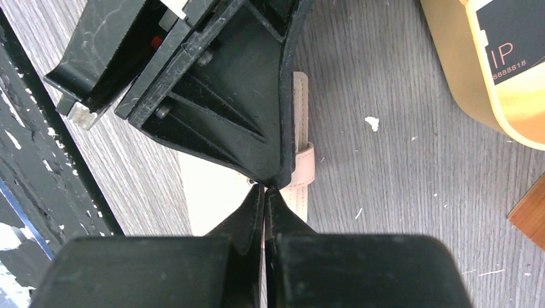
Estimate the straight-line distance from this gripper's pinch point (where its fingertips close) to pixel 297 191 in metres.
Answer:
0.038

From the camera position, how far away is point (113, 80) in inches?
3.49

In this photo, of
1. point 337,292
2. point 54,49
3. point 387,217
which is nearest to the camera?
point 337,292

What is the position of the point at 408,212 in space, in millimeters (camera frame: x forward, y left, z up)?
(188, -95, -37)

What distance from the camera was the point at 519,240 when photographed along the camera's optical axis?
0.191m

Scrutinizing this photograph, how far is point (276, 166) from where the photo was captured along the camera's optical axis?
135 millimetres

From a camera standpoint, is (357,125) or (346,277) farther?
(357,125)

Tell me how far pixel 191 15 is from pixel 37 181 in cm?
20.1

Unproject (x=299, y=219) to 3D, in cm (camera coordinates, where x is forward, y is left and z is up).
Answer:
(9.6, -1.0, -2.1)

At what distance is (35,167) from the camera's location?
0.630 ft

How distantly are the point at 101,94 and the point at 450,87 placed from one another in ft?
0.520

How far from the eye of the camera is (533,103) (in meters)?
0.147

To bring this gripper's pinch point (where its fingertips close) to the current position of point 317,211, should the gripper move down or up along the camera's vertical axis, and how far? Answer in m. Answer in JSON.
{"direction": "down", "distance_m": 0.019}

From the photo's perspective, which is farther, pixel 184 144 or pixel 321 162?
pixel 321 162

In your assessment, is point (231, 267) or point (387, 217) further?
point (387, 217)

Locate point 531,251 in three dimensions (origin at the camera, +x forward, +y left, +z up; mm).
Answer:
(194, -185, -66)

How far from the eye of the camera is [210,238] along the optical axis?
34mm

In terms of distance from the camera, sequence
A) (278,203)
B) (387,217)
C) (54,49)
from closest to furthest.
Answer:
(278,203) < (54,49) < (387,217)

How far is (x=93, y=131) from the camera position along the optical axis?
0.588ft

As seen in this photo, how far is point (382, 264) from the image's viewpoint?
32 mm

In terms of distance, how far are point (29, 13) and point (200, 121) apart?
0.127 meters

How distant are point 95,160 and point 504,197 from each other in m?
0.272

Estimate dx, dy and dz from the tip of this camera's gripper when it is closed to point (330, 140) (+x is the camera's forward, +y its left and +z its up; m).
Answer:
(0.022, -0.041, 0.028)

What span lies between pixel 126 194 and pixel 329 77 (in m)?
0.158

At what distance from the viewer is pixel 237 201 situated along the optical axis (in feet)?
0.623

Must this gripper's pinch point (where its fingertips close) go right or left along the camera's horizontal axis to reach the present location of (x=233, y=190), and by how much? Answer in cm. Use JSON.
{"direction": "left", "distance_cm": 2.1}

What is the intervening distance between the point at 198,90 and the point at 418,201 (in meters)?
0.159
